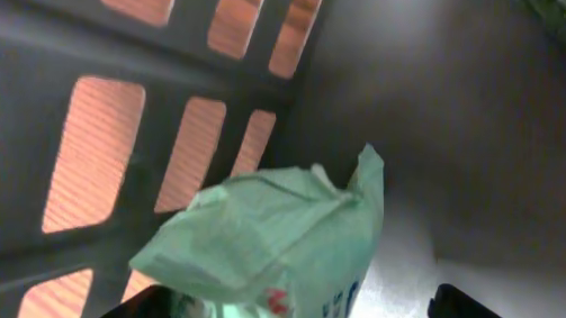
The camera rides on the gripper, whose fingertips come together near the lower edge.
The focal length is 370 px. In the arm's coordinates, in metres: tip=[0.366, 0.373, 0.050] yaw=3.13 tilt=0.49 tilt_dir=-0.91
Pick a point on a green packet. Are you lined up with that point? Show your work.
Green packet: pixel (272, 244)
Where the gripper would land: (292, 305)
Error right in the picture ≈ 0.001 m
Error up in the picture ≈ 0.020 m
Picture right, in the arm's axes = (cos(yaw), sin(yaw)) = (cos(3.13), sin(3.13)) = (-1.000, 0.012)
Picture up, in the arm's axes = (-sin(yaw), cos(yaw)) = (-0.012, -1.000)
Move = error right × picture right + error up × picture up = 0.001 × (-1.000, 0.012) + 0.020 × (-0.012, -1.000) = (-0.001, -0.020) m
Goal = tip + move = (0.366, 0.373) + (-0.001, -0.020) = (0.365, 0.353) m
Length of the move = √((-0.001)² + (-0.020)²) = 0.02002 m
Lined up (within 0.02 m)? 0.02002 ≥ 0.02, so no
